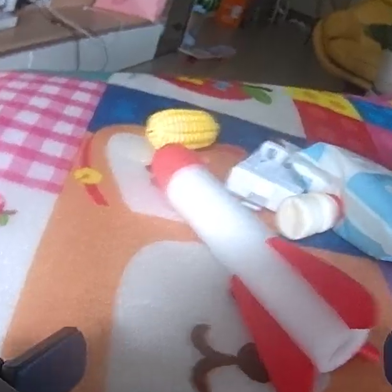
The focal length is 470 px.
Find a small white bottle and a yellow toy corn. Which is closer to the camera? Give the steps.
Small white bottle: at (307, 213), depth: about 27.8 cm
Yellow toy corn: at (183, 129), depth: about 31.9 cm
Depths: 27.8 < 31.9
Closer: small white bottle
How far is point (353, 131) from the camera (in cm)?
51.4
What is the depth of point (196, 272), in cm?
23.2
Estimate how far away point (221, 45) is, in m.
3.140
